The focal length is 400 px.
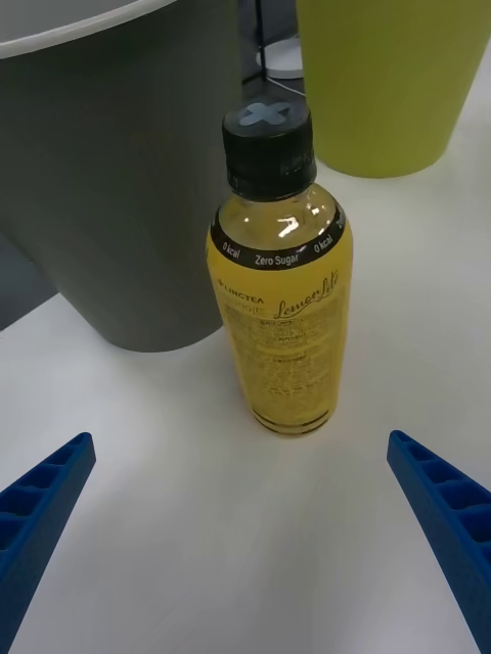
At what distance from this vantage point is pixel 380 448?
26.4 cm

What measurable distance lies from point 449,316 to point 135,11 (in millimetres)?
287

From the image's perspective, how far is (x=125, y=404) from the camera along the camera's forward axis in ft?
1.02

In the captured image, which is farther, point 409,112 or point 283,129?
point 409,112

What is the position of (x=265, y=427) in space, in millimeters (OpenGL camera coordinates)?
(14, -66, -271)

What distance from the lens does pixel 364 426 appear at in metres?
0.27

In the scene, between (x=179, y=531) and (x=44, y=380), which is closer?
(x=179, y=531)

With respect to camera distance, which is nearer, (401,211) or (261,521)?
(261,521)

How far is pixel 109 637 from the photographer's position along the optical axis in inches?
8.74

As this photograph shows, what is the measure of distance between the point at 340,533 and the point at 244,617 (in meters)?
0.07

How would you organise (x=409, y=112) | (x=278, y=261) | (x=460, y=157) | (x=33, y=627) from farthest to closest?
(x=460, y=157)
(x=409, y=112)
(x=33, y=627)
(x=278, y=261)

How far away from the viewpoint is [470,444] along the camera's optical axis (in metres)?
0.26

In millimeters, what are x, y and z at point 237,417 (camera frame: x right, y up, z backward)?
(-4, -64, -291)

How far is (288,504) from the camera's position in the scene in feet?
0.82

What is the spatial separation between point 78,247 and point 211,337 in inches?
5.41

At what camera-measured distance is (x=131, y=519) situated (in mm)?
258

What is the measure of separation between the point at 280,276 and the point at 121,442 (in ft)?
0.67

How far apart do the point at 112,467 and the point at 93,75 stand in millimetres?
236

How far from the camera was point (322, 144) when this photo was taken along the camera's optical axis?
17.75 inches

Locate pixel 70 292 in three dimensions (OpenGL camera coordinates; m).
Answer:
(-0.123, 0.026, -0.283)

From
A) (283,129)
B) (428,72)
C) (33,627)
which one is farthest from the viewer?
(428,72)

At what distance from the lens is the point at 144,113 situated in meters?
0.18

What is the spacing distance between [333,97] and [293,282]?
32.7cm
